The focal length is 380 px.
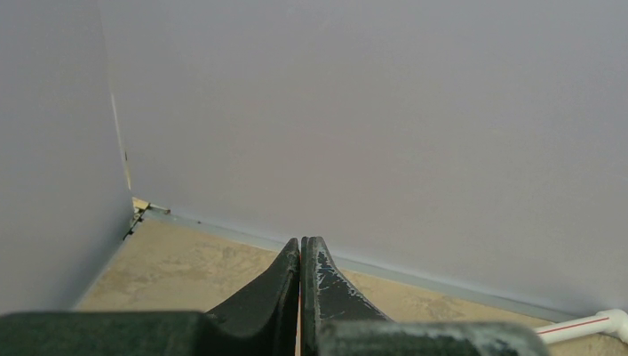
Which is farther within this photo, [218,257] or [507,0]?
[218,257]

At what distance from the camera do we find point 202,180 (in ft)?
1.923

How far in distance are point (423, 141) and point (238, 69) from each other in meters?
0.240

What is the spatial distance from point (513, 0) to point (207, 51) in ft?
1.081

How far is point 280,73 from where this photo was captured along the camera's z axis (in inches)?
17.74

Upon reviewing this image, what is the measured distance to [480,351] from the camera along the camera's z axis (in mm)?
31

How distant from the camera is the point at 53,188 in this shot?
0.448 m

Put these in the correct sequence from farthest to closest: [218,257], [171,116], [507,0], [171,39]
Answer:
[218,257] → [171,116] → [171,39] → [507,0]

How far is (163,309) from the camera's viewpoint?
1.674ft

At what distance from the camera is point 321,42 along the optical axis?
417 mm

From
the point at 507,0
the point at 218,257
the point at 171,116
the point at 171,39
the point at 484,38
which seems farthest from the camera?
the point at 218,257

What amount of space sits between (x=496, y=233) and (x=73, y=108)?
572 millimetres

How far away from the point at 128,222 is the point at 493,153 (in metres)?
0.550

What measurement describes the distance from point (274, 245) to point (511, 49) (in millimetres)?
431

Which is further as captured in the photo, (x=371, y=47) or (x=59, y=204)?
(x=59, y=204)

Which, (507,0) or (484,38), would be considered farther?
(484,38)

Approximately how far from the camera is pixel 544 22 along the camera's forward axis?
0.361m

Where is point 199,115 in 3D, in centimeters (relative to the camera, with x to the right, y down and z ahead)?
(-15.1, -8.3, 51.1)

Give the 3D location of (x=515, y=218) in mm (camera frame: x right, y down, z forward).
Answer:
(279, 56, 514)

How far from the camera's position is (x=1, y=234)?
390mm

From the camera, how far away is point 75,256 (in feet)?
1.692

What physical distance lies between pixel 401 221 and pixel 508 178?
0.157 m

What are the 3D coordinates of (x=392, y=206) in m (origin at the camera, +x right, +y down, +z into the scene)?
(0.113, 0.042, 0.545)
